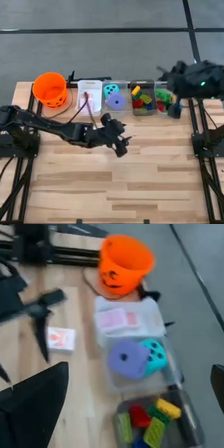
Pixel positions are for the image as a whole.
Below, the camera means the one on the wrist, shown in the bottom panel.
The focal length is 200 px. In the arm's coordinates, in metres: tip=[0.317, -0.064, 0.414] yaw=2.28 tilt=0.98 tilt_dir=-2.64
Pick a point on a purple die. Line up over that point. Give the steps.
Purple die: pixel (127, 360)
Going straight down, the gripper lands at: (69, 446)
Offset right in the picture ≈ 0.093 m
Offset up in the picture ≈ 0.165 m
Picture right, in the arm's axes = (cos(yaw), sin(yaw)) = (cos(2.28), sin(2.28)) = (-0.651, 0.759)
Picture up, in the arm's axes = (-sin(yaw), cos(yaw)) = (-0.759, -0.651)
Move = offset right × picture right + offset up × picture up = 0.093 × (-0.651, 0.759) + 0.165 × (-0.759, -0.651) = (-0.186, -0.037) m
New position = tip + move = (0.317, -0.064) + (-0.186, -0.037) = (0.131, -0.101) m
Length of the move = √((-0.186)² + (-0.037)²) = 0.190 m
Lined up already (within 0.02 m)? 0.190 ≥ 0.02, so no
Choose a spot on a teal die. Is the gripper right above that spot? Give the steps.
Teal die: pixel (154, 356)
Going straight down, the gripper lands at: (69, 446)
Offset right in the picture ≈ 0.183 m
Offset up in the picture ≈ 0.210 m
Picture right, in the arm's axes = (cos(yaw), sin(yaw)) = (cos(2.28), sin(2.28)) = (-0.651, 0.759)
Picture up, in the arm's axes = (-sin(yaw), cos(yaw)) = (-0.759, -0.651)
Move = offset right × picture right + offset up × picture up = 0.183 × (-0.651, 0.759) + 0.210 × (-0.759, -0.651) = (-0.279, 0.002) m
New position = tip + move = (0.317, -0.064) + (-0.279, 0.002) = (0.038, -0.062) m
Length of the move = √((-0.279)² + 0.002²) = 0.279 m
Lined up (within 0.02 m)? 0.279 ≥ 0.02, so no
